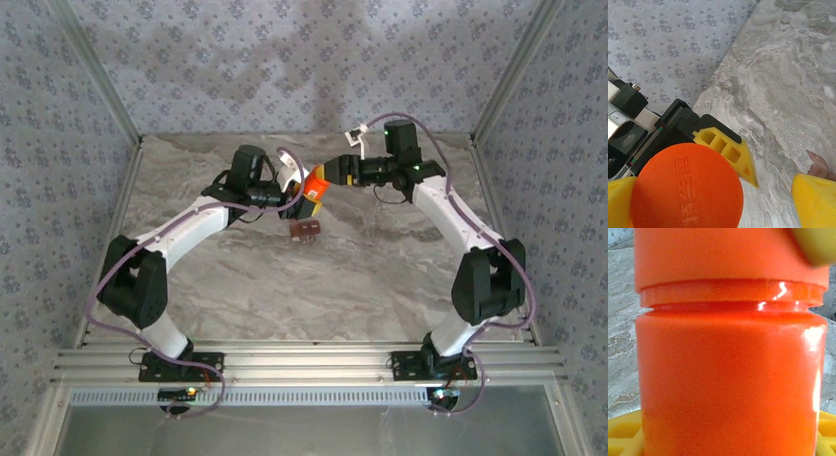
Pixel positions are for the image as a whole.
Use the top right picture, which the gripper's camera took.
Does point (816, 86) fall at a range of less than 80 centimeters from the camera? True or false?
True.
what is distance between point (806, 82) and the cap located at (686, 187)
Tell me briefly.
Estimated: 38.4 centimeters.
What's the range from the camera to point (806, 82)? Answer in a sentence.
It's 39.8 centimeters away.
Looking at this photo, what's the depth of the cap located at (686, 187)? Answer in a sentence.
I'd estimate 8.1 centimeters.
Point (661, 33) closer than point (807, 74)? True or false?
False.
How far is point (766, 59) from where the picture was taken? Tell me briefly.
51.9 centimeters or so.
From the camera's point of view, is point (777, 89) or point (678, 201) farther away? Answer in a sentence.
My answer is point (777, 89).
